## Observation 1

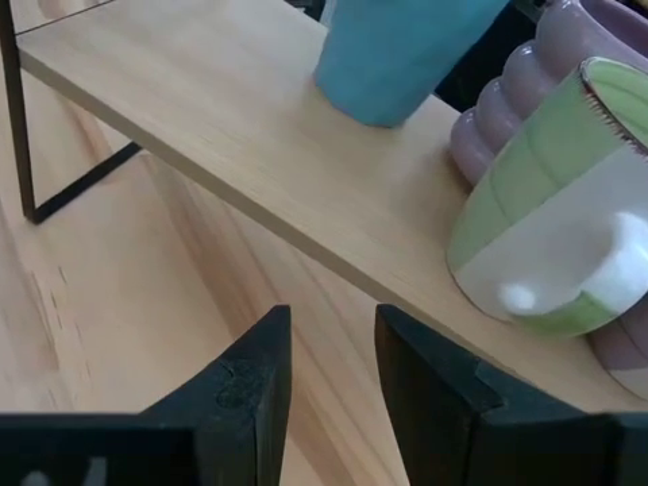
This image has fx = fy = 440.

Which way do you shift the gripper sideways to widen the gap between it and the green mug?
Left.
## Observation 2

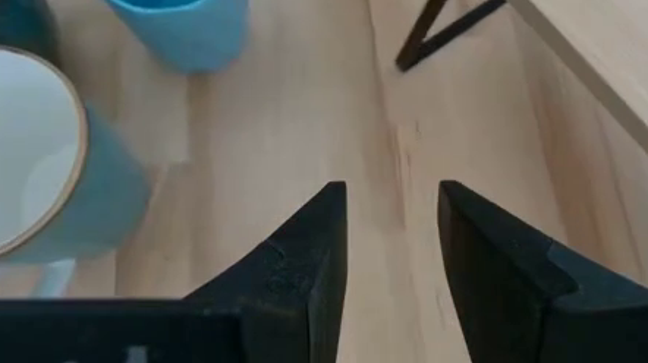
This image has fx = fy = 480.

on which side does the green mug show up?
Left.
